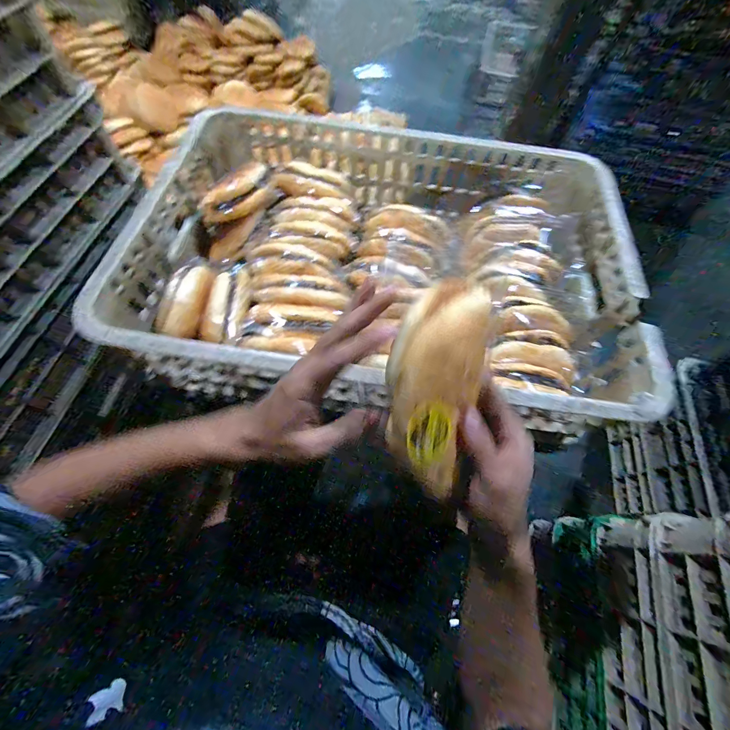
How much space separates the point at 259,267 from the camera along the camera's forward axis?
0.467 m

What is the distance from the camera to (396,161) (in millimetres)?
534

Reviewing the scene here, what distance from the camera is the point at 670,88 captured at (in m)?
0.368

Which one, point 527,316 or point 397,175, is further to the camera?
point 397,175

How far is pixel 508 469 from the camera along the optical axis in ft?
0.749

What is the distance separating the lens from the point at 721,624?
1.299 ft

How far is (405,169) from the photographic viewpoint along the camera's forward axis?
21.33 inches

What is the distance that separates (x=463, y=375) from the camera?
0.219 meters

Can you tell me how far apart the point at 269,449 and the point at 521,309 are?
0.364 meters

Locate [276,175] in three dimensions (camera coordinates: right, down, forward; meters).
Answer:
(-0.138, -0.294, 0.510)

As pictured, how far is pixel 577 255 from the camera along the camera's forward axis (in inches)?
20.11

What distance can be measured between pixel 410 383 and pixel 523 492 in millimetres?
117

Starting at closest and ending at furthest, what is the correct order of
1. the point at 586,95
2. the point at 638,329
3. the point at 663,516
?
1. the point at 638,329
2. the point at 586,95
3. the point at 663,516

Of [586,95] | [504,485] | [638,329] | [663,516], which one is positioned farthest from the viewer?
[663,516]

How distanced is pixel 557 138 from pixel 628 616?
28.93 inches

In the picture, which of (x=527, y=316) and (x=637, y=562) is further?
(x=637, y=562)

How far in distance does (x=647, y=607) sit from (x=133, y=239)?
871 millimetres

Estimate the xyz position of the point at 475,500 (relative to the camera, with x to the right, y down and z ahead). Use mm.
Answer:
(80, 98, 237)

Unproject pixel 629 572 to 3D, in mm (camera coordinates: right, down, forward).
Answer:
(435, 340, 538)

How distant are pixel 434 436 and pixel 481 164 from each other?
49.4 centimetres

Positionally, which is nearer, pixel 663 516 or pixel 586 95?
pixel 586 95

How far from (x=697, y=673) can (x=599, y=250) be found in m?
0.551

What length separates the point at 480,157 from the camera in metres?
0.513
